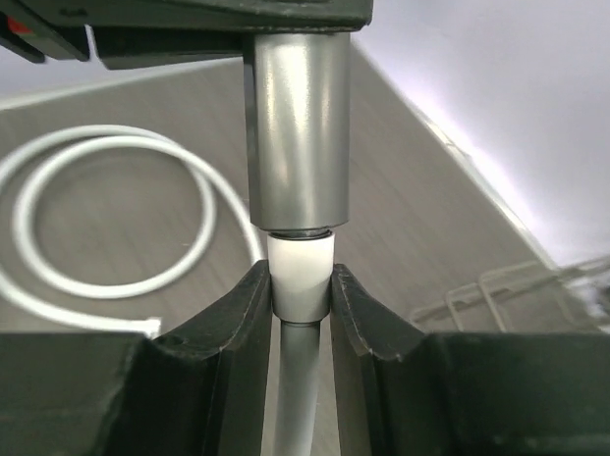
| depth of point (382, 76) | 0.744 metres |
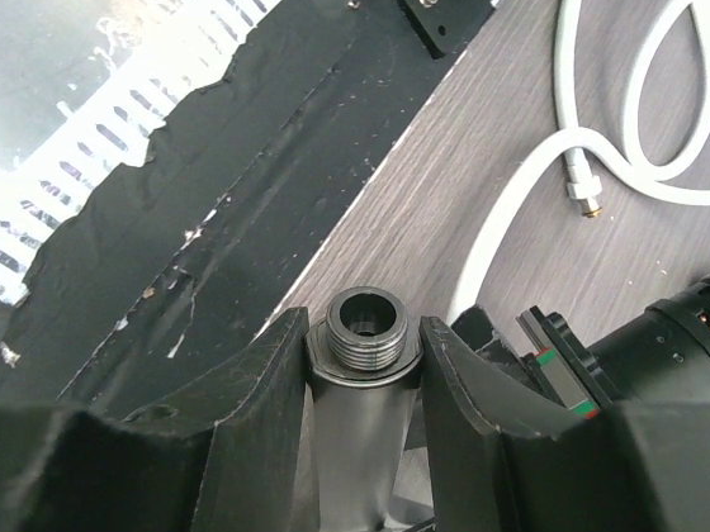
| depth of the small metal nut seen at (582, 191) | 0.387 metres |
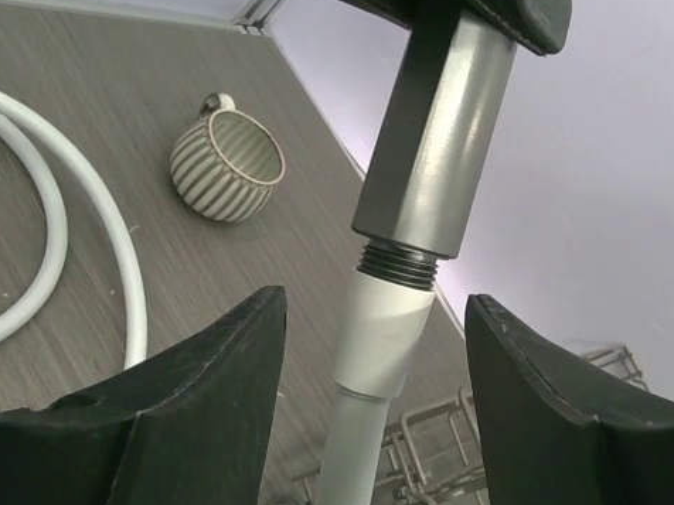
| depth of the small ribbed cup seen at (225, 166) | 0.491 metres |
